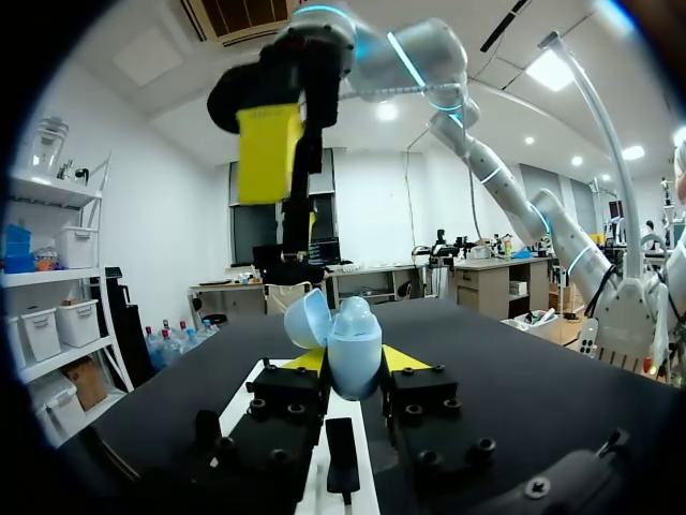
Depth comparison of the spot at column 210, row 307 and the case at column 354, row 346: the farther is the spot at column 210, row 307.
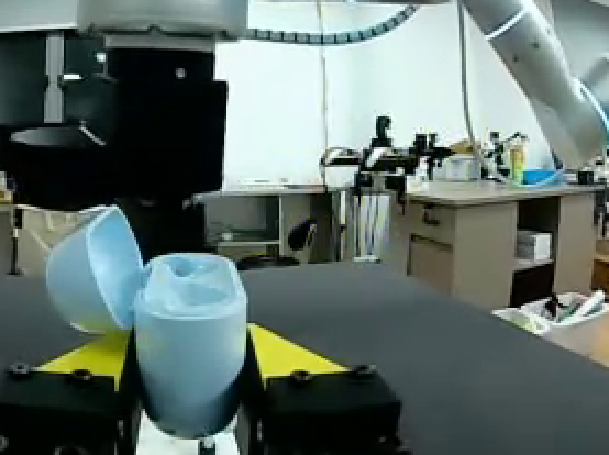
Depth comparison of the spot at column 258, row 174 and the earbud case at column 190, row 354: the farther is the spot at column 258, row 174.
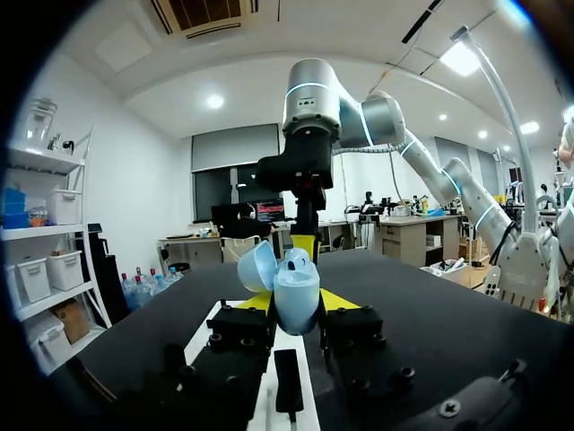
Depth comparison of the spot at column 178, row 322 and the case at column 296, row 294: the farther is the spot at column 178, row 322.
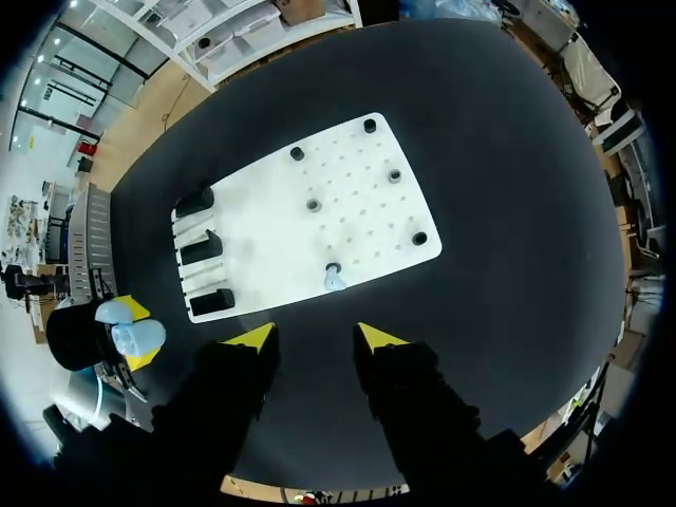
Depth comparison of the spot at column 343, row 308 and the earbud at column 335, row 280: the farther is the spot at column 343, row 308.
